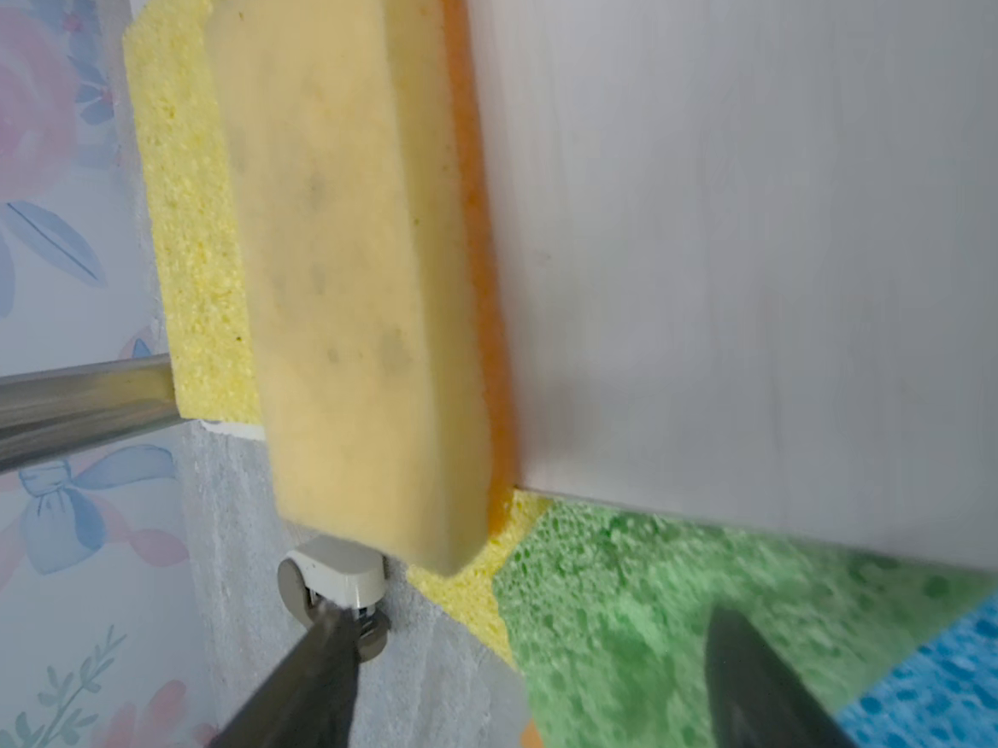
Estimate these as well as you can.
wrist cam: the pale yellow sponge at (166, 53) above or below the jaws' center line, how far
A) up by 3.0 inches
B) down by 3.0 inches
A
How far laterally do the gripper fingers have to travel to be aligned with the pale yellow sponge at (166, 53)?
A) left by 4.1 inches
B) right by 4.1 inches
A
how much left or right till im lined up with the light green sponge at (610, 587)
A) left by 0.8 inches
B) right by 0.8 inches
B
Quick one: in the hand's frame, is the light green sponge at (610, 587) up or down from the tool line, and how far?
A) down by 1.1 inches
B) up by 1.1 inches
A
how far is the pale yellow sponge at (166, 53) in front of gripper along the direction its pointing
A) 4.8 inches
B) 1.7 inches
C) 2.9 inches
A
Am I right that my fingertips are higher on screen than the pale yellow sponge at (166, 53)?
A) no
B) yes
A
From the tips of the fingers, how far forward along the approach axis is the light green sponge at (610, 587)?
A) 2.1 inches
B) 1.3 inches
B
